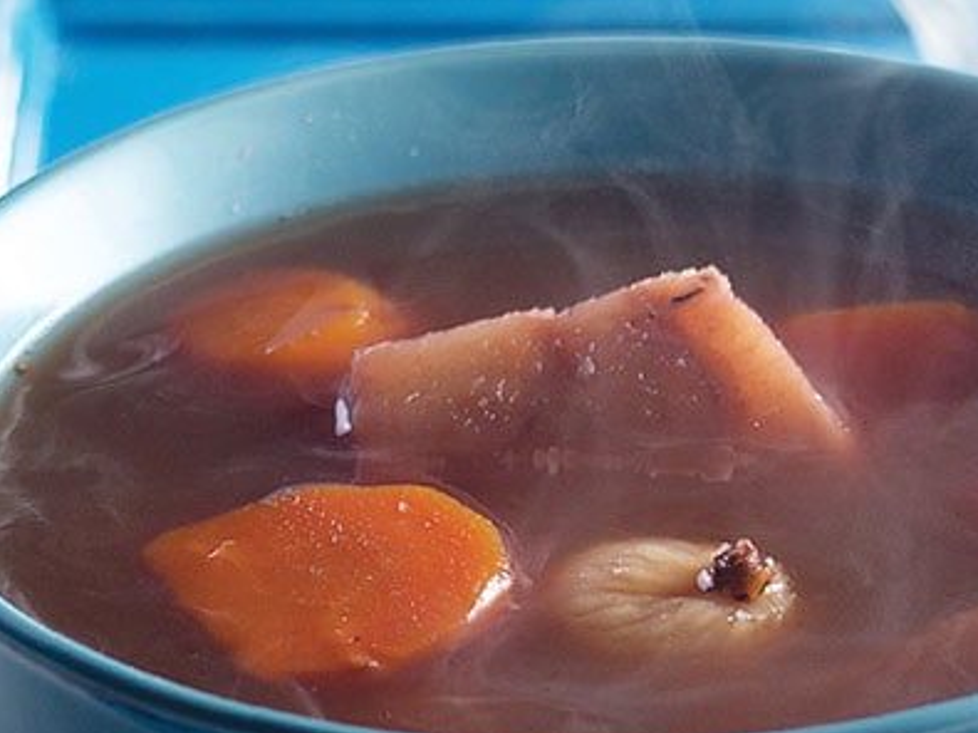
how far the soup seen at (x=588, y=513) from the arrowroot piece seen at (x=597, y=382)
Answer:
About 2.2 centimeters
